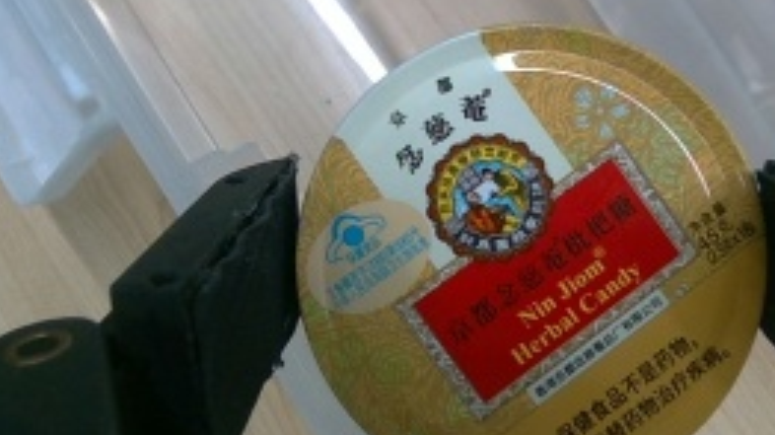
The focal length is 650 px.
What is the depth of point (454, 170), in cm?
8.5
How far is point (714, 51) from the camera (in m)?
0.291
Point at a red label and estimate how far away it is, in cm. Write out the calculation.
Location: (516, 306)
Opposite edges: (448, 354), (647, 205)
Size in the image = √((647 − 448)² + (354 − 205)²) = 249 px
Actual size ≈ 3.3 cm
Depth = focal length × actual size / size in the image = 650 × 3.3 / 249 = 8.6 cm
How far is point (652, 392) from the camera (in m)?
0.086
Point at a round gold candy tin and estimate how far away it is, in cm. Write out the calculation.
Location: (533, 247)
Opposite edges: (300, 261), (764, 261)
Size in the image = 764 − 300 = 464 px
Actual size ≈ 6.3 cm
Depth = focal length × actual size / size in the image = 650 × 6.3 / 464 = 8.8 cm
